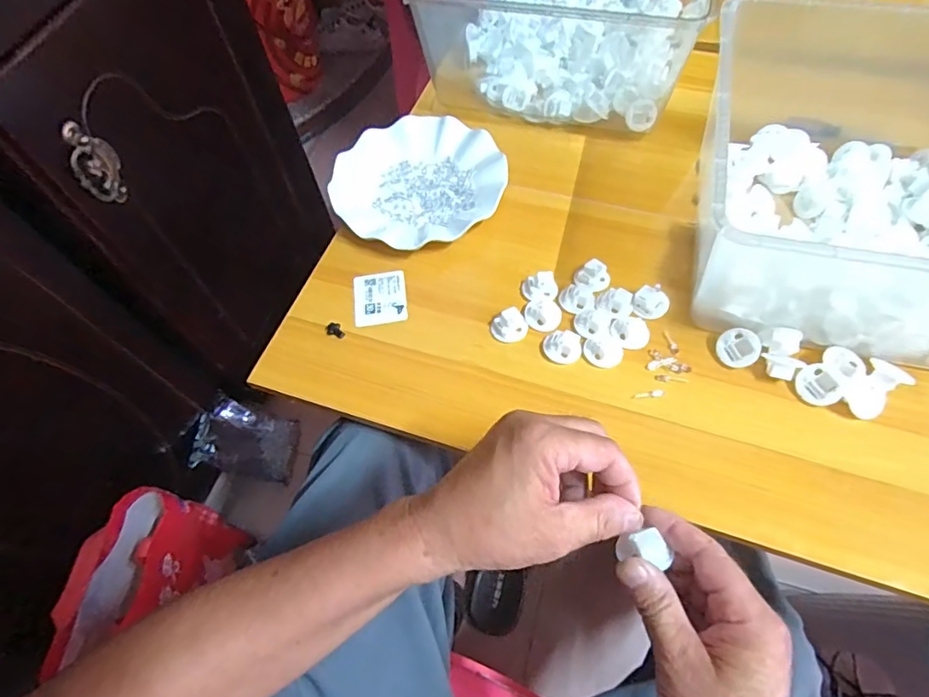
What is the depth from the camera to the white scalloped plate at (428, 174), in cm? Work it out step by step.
Opposite edges: (327, 184), (507, 184)
True span across the view ≈ 19.4 cm
Span in pixels = 507 − 327 = 180 px
Focal length ≈ 530 px
Depth = focal length × true span ÷ span in pixels = 530 × 19.4 ÷ 180 = 57.1 cm
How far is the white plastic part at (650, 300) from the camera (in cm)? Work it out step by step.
Opposite edges: (631, 302), (670, 302)
True span across the view ≈ 3.5 cm
Span in pixels = 670 − 631 = 39 px
Depth = focal length × true span ÷ span in pixels = 530 × 3.5 ÷ 39 = 47.6 cm
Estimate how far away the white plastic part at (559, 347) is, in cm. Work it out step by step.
Opposite edges: (541, 347), (582, 347)
True span across the view ≈ 3.6 cm
Span in pixels = 582 − 541 = 41 px
Depth = focal length × true span ÷ span in pixels = 530 × 3.6 ÷ 41 = 46.5 cm
